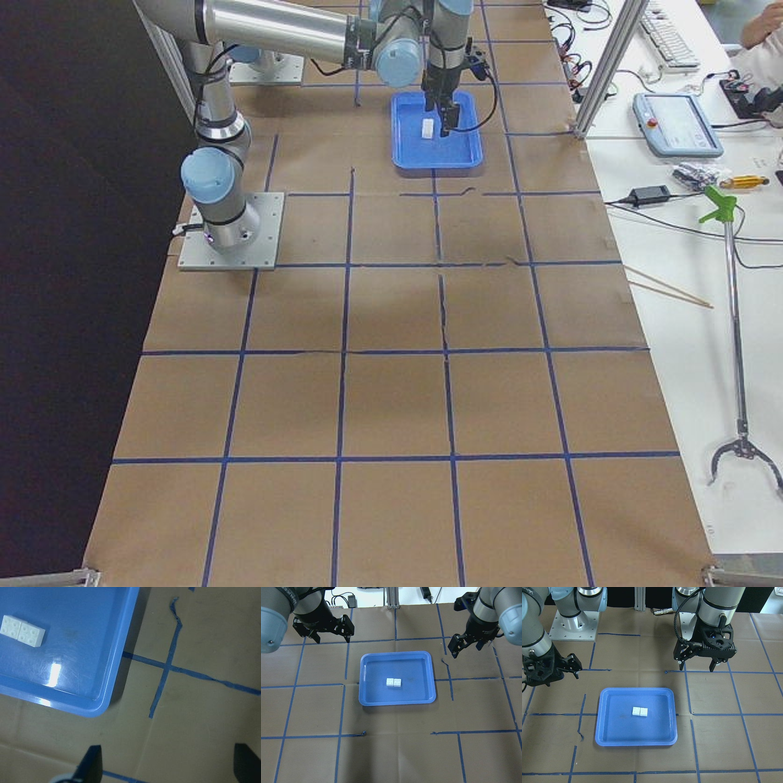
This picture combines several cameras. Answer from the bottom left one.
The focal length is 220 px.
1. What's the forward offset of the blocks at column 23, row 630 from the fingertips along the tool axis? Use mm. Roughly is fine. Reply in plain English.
Roughly 218 millimetres ahead of the tips.
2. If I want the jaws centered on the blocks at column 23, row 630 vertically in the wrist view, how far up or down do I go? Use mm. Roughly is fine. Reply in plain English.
You need 107 millimetres up.
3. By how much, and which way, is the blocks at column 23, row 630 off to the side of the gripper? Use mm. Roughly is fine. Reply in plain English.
229 millimetres to the left.
